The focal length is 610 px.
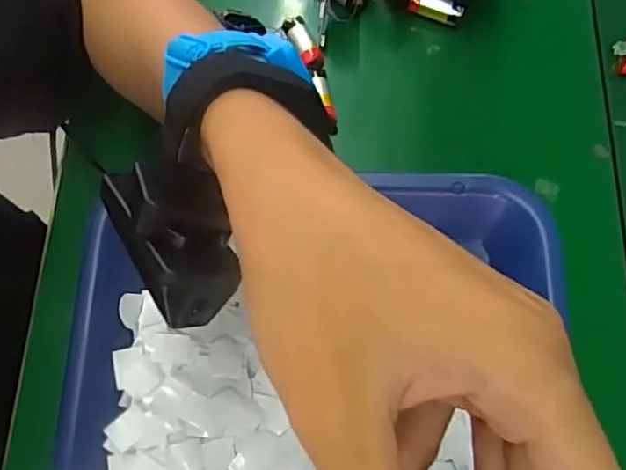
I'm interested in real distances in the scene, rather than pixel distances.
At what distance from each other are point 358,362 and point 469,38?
33.1 centimetres

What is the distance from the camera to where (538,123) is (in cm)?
45.3

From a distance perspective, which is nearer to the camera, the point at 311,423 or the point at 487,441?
the point at 311,423

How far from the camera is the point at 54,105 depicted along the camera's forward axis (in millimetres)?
370

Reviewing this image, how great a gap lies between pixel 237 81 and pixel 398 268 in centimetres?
9.3

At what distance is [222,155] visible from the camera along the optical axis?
0.180 metres

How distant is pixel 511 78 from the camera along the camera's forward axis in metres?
0.433

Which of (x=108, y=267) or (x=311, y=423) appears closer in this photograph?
(x=311, y=423)

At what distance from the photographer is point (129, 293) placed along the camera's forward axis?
0.329m

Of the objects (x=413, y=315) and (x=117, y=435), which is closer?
(x=413, y=315)

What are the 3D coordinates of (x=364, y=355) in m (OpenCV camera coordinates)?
(0.012, 0.028, 0.143)

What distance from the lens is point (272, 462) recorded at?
30.9 cm

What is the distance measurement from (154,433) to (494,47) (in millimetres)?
328

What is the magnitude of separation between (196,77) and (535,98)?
0.308 meters

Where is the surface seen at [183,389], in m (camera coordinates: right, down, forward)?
(-0.068, 0.080, 0.317)

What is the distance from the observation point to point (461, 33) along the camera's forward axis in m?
0.414

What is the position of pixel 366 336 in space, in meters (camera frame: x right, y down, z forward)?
(0.013, 0.024, 0.143)

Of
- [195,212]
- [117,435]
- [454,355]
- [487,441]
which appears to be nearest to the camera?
[454,355]

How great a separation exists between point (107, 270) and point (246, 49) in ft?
0.524

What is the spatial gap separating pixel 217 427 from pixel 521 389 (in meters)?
0.214

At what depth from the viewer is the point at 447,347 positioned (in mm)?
136

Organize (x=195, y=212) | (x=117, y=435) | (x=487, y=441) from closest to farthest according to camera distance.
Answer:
(x=487, y=441) → (x=195, y=212) → (x=117, y=435)

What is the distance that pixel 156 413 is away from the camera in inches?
12.28
